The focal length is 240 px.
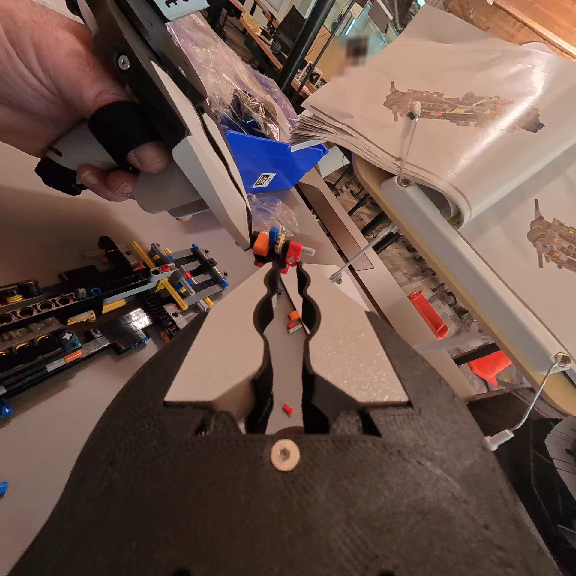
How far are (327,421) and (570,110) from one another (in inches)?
13.57

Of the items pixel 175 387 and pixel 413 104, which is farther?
pixel 413 104

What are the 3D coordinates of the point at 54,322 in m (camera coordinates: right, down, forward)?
(-0.136, 0.020, 0.141)

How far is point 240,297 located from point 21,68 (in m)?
0.157

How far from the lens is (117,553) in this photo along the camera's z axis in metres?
0.038

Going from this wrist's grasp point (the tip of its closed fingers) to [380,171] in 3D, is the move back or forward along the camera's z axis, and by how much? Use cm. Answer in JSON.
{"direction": "forward", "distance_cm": 9.0}

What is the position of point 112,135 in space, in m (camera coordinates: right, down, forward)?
(-0.091, -0.079, 0.125)

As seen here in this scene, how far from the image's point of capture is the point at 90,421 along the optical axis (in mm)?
145

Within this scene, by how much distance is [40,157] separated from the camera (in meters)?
0.162

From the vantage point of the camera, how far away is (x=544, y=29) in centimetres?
352.4

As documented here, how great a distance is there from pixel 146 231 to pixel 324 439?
25.8 centimetres

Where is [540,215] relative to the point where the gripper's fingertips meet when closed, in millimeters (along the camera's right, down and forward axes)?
(229, -51, 67)

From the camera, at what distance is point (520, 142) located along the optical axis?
0.203m

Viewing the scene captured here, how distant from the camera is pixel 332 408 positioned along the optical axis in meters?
0.071

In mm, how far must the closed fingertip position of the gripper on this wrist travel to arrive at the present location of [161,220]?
186

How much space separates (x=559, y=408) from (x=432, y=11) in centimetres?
43.4

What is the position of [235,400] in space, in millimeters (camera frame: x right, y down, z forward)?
(-14, 31, 66)

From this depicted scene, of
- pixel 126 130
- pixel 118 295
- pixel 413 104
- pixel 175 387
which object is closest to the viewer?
pixel 175 387

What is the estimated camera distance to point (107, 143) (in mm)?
128

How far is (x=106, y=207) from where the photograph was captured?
23.0cm

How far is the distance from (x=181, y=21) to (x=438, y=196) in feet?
1.103

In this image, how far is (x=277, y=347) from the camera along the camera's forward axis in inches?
10.20

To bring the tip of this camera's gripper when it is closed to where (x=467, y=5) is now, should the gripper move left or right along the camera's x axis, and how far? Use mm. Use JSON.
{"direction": "right", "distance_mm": 3309}

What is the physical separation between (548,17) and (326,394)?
6.422 m

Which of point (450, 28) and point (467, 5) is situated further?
point (467, 5)

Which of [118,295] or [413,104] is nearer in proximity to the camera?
[118,295]

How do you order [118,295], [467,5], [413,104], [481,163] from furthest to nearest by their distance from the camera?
1. [467,5]
2. [413,104]
3. [481,163]
4. [118,295]
